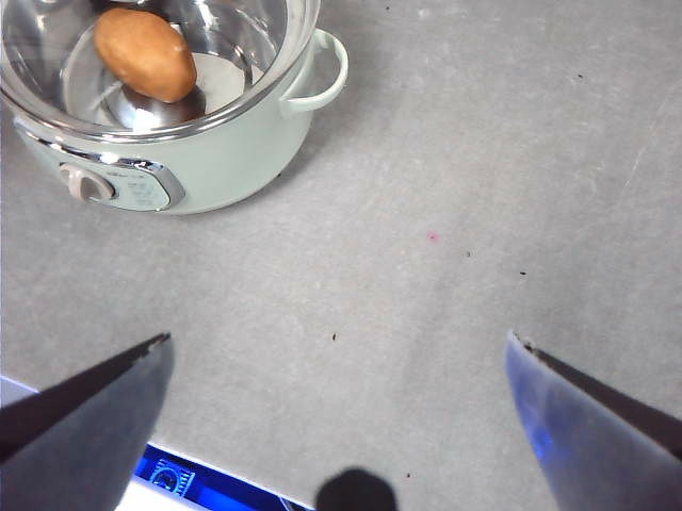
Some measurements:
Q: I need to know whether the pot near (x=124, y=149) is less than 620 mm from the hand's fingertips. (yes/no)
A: Yes
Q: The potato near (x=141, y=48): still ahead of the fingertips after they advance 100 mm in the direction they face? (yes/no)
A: Yes
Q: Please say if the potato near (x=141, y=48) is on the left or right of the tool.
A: Left
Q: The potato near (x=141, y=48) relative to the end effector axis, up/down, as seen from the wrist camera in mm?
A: Up: 86 mm
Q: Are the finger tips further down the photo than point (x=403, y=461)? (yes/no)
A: No
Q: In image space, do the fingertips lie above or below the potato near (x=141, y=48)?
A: Below
